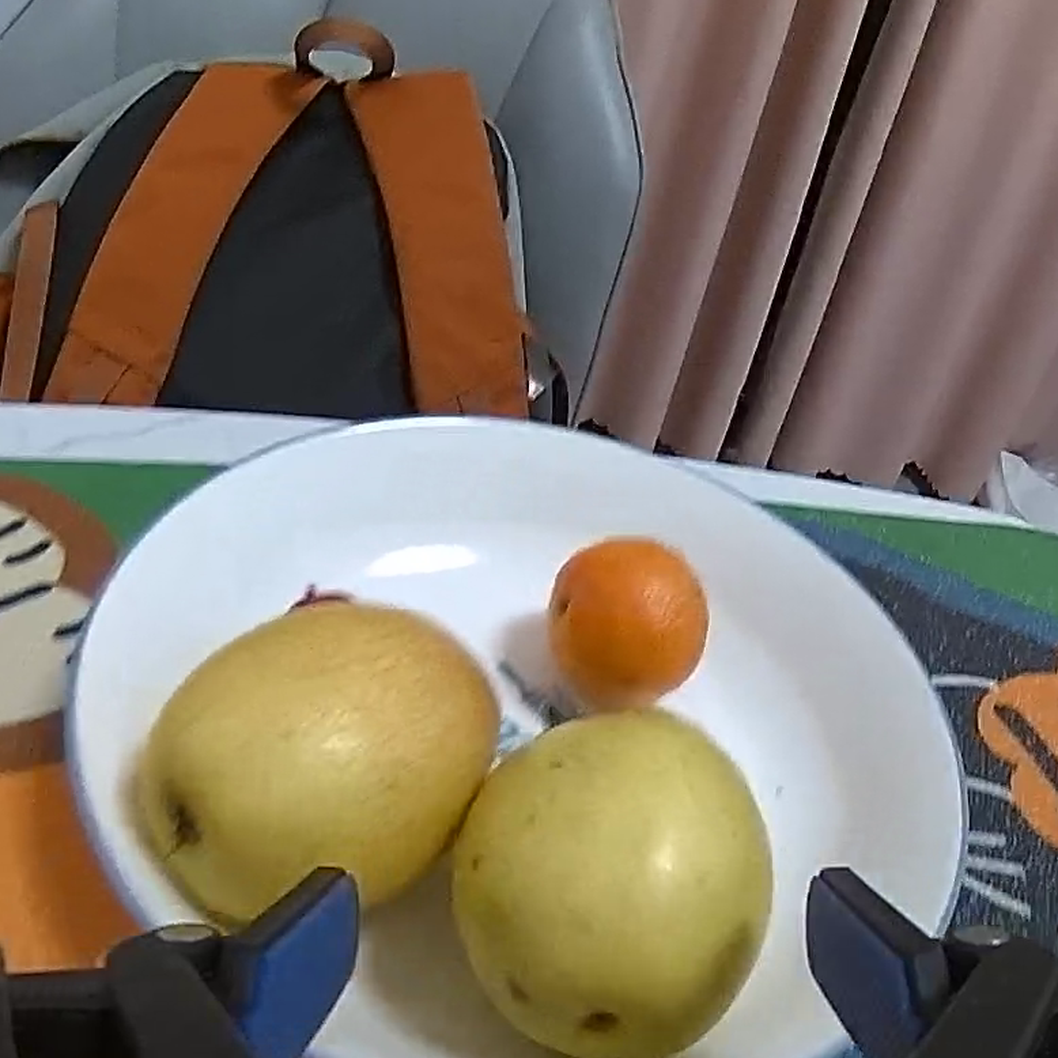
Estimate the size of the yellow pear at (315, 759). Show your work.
Actual size ≈ 5.5 cm
Opposite edges: (222, 649), (416, 878)
Apparent size = √((416 − 222)² + (878 − 649)²) = 300 px
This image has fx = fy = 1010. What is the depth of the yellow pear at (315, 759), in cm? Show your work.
Depth = focal length × actual size ÷ apparent size = 1010 × 5.5 ÷ 300 = 18.5 cm
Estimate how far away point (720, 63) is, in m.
1.234
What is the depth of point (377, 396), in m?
0.528
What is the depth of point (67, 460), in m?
0.305
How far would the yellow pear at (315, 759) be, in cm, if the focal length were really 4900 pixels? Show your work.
Depth = focal length × actual size ÷ apparent size = 4900 × 5.5 ÷ 300 = 89.8 cm
